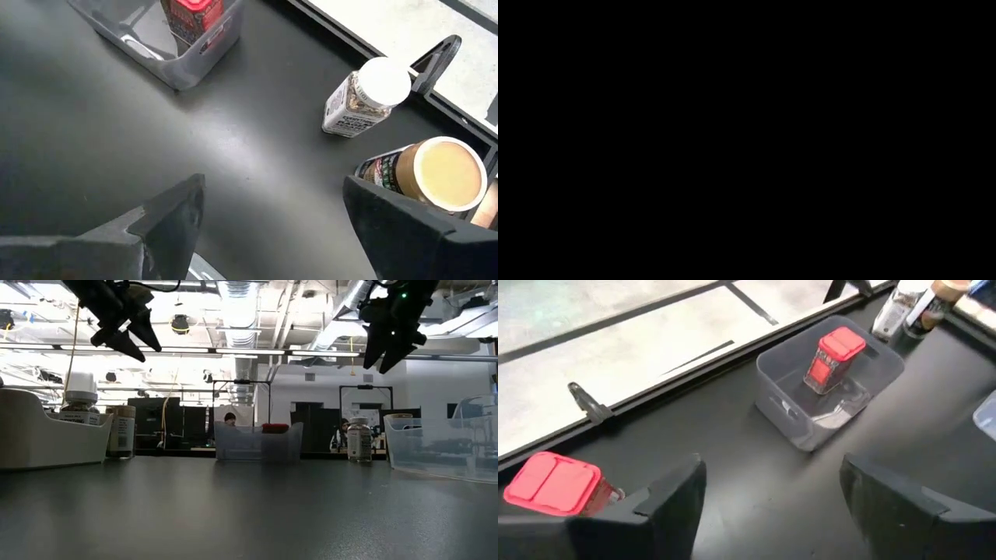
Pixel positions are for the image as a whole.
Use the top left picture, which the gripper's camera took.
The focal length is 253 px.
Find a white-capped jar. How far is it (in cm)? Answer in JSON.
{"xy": [365, 96], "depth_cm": 21.5}
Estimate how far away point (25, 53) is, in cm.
33.4
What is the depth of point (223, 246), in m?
0.28
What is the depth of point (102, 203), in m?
0.28
